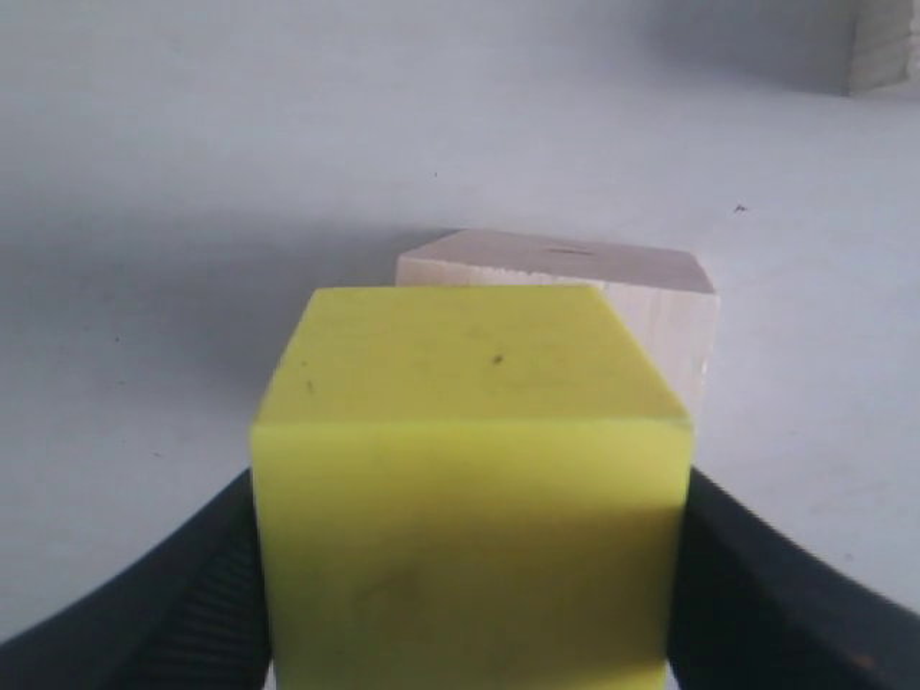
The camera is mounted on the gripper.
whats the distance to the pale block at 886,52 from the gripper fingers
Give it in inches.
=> About 6.6 inches straight-line.
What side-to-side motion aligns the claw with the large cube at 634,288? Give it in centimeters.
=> Around 4.2 centimeters to the right.
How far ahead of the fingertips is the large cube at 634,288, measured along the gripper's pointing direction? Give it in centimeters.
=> Roughly 6.2 centimeters ahead of the tips.
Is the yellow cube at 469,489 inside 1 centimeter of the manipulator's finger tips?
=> No
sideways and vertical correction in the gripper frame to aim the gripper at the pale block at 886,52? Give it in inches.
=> Move the gripper 4.5 inches to the right and 2.9 inches up.
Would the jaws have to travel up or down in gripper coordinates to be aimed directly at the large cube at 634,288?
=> Shift up.
